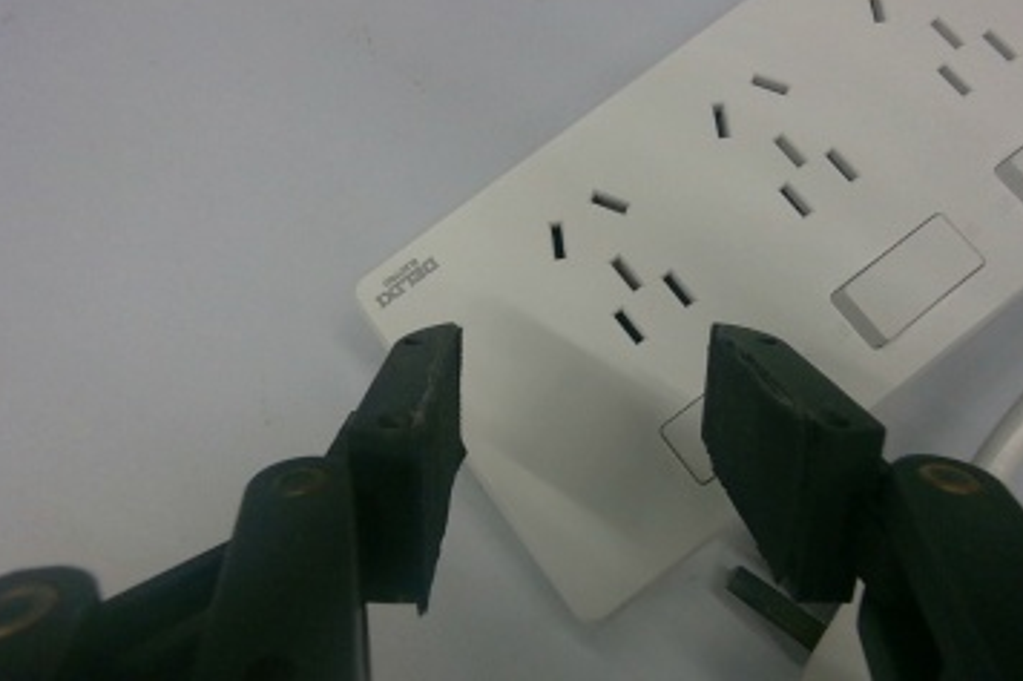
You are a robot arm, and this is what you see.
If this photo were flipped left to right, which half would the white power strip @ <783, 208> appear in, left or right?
left
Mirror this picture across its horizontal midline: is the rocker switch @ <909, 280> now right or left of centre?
right
